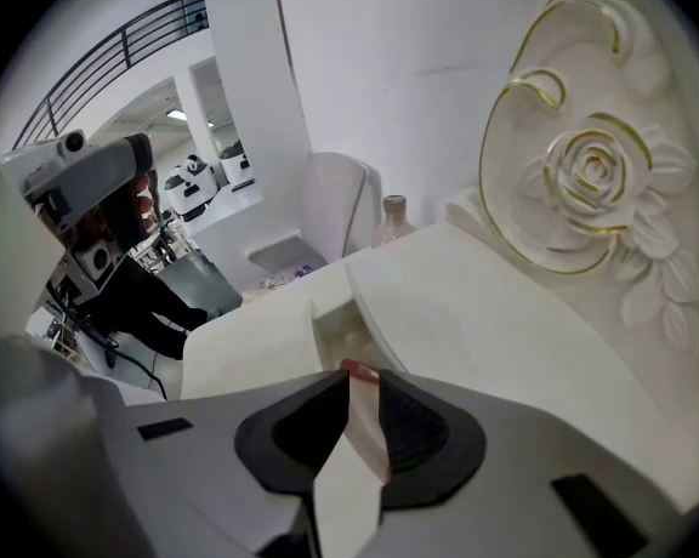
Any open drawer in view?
Yes
